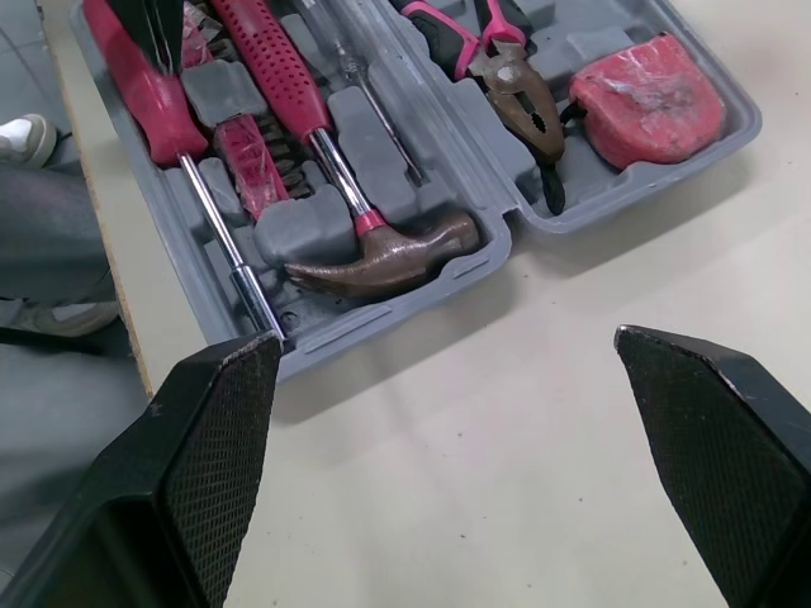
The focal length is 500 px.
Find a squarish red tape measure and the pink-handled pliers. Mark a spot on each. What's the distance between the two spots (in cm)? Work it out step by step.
Squarish red tape measure: pixel (646, 101), depth ≈ 20.1 cm
Pink-handled pliers: pixel (506, 76), depth ≈ 21.3 cm
Gap in the image plane ≈ 5.7 cm
Depth gap = 21.3 - 20.1 = 1.2 cm
Distance = sqrt(gap in the image plane^2 + depth gap^2) = sqrt(5.7^2 + 1.2^2) = 5.8 cm
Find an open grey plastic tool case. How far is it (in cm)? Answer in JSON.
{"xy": [304, 231], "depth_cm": 18.7}
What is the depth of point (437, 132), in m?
0.20
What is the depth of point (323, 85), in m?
0.22
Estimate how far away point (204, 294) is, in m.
0.18
